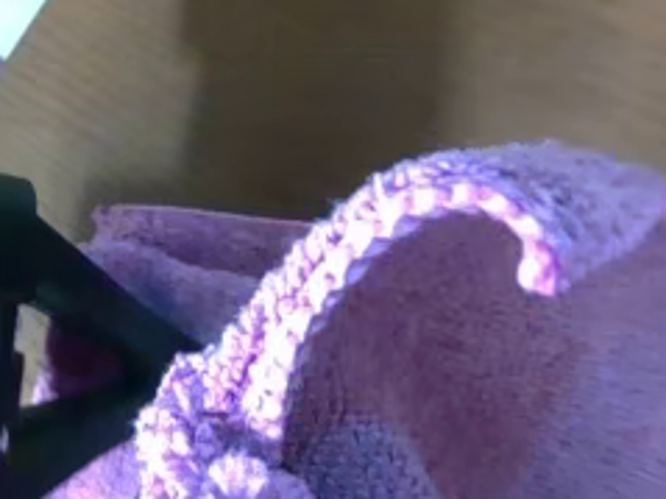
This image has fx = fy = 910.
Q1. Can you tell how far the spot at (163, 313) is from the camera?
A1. 21.4 centimetres

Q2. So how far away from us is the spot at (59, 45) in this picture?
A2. 26.5 centimetres

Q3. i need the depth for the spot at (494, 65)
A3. 21.6 centimetres

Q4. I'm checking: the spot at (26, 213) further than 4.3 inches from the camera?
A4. yes

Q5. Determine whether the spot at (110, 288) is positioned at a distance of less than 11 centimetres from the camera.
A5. no

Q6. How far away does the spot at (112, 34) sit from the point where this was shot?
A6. 25.7 centimetres

